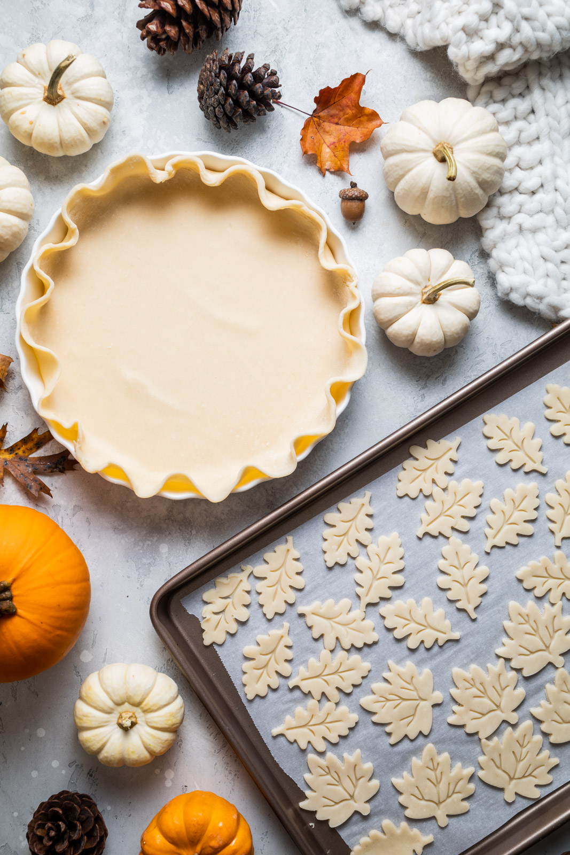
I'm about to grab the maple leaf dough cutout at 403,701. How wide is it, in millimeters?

65

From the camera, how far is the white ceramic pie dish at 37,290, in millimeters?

659

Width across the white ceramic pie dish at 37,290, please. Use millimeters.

275

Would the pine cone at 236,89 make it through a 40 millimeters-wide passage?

nope

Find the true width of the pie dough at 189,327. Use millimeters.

267

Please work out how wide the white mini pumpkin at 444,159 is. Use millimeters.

98

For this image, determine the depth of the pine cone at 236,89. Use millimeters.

655

